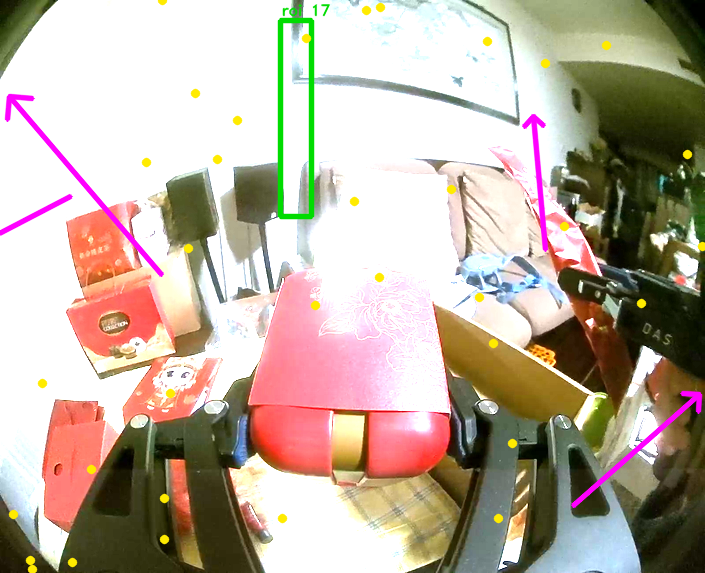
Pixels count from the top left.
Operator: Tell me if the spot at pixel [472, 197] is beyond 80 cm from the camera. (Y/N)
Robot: Y
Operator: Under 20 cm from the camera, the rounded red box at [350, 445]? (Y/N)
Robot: Y
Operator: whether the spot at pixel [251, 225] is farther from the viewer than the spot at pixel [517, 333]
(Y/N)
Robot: Y
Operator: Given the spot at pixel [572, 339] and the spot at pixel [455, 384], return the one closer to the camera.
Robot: the spot at pixel [455, 384]
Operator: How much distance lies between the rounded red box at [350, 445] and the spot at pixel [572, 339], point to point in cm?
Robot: 181.6 cm
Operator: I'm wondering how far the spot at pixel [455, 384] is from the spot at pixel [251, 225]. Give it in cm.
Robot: 118.2 cm
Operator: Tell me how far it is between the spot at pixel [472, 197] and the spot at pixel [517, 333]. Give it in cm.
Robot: 72.8 cm
